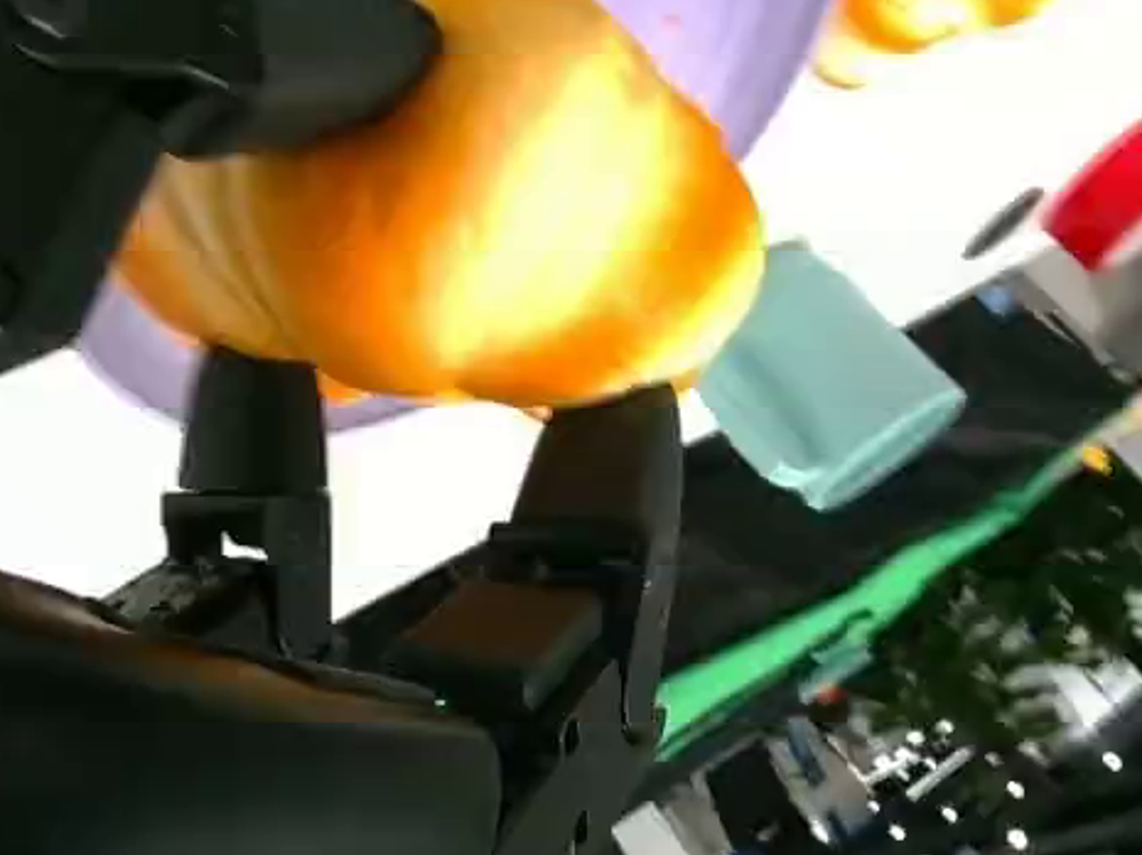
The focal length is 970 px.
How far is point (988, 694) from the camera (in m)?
3.647
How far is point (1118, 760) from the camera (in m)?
3.980
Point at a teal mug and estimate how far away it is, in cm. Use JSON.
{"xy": [821, 394], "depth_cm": 39.0}
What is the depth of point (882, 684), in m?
3.926
